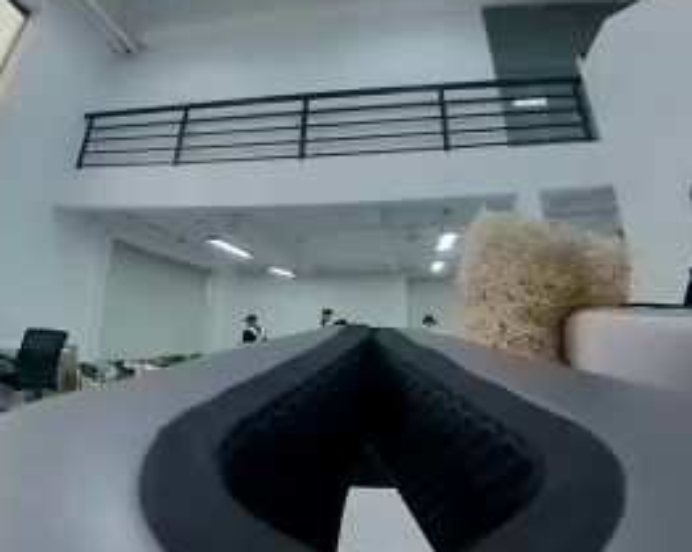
For this image, determine the depth of the surface at (371, 305). Report lengths in feet. Leave out the unit. Answer: 26.6
For this image, determine the depth of the surface at (202, 254). Report lengths in feet. Leave out the unit. Answer: 24.4
For this image, determine the depth of the surface at (577, 35). Report lengths in feet. Leave out the unit. Answer: 14.0
For this image, determine the depth of the surface at (526, 80). Report lengths in feet. Leave out the unit. Answer: 12.5
For this image, determine the depth of the surface at (445, 3). Report lengths in feet. Leave out the unit. Answer: 13.2
For this image, determine the depth of the surface at (606, 112). Report lengths in feet. Leave out the unit. Answer: 10.8
